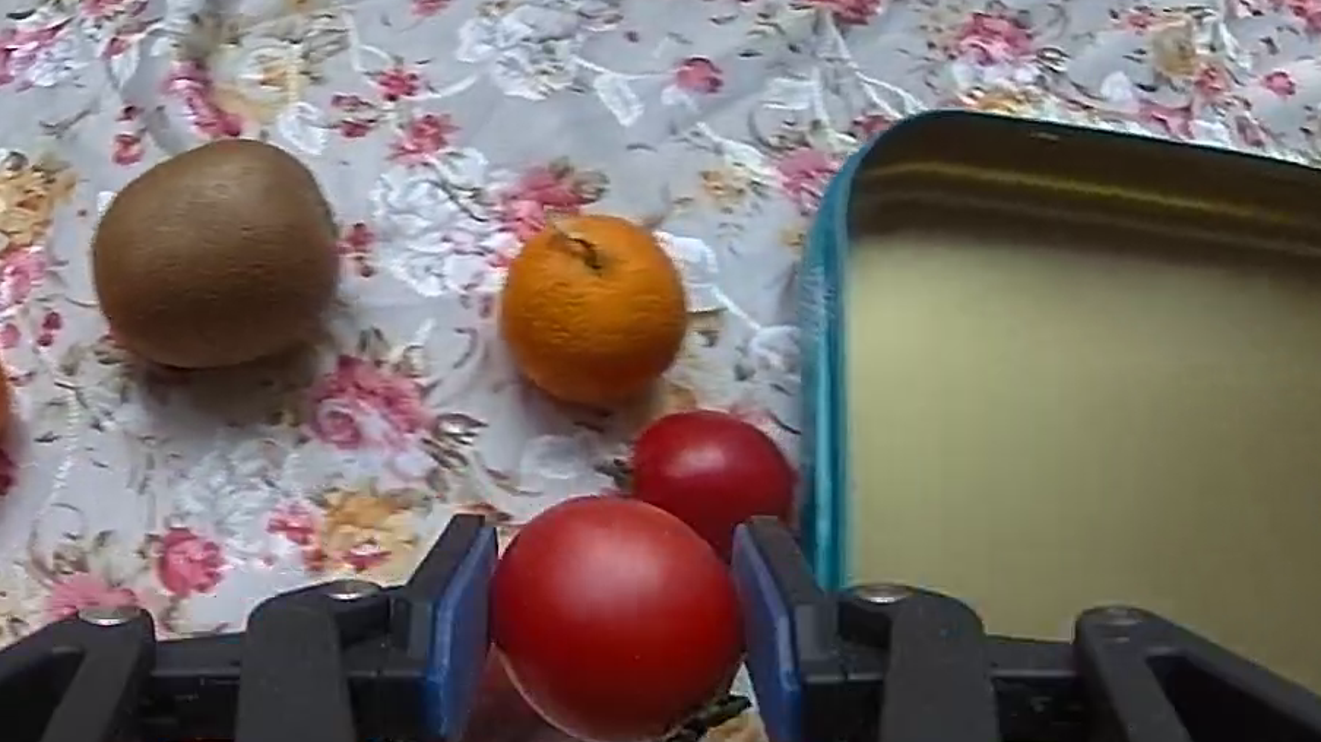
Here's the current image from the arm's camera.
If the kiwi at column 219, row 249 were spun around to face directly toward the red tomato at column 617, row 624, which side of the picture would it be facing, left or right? right
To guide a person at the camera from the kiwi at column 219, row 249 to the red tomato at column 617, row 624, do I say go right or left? right
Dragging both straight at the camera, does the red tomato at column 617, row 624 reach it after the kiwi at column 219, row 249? no
